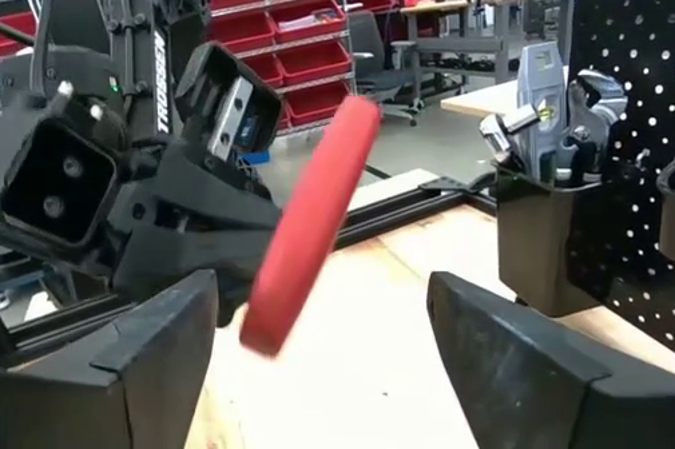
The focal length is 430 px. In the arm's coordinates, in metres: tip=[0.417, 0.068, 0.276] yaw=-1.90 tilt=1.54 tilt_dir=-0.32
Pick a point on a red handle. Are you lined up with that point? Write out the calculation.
Red handle: pixel (308, 229)
Where the gripper would land if lowered vertically: (324, 283)
Offset right in the picture ≈ 0.000 m
Offset up in the picture ≈ 0.000 m
Picture right, in the arm's axes = (cos(yaw), sin(yaw)) = (cos(-1.90), sin(-1.90)) = (-0.323, -0.946)
Picture up, in the arm's axes = (-sin(yaw), cos(yaw)) = (0.946, -0.323)
Move = offset right × picture right + offset up × picture up = 0.000 × (-0.323, -0.946) + 0.000 × (0.946, -0.323) = (0.000, 0.000) m
Target = tip + move = (0.417, 0.068) + (0.000, 0.000) = (0.417, 0.068) m
Distance to move = √(0.000² + 0.000²) = 0.000 m
Lined up (within 0.02 m)? 0.000 < 0.02, so yes
